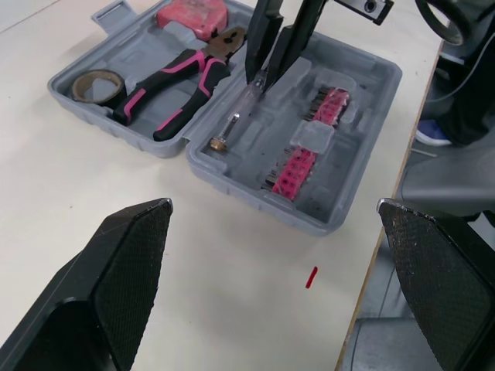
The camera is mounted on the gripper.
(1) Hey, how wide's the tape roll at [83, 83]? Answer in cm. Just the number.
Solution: 4.2
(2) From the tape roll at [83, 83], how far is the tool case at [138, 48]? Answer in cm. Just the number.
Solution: 6.5
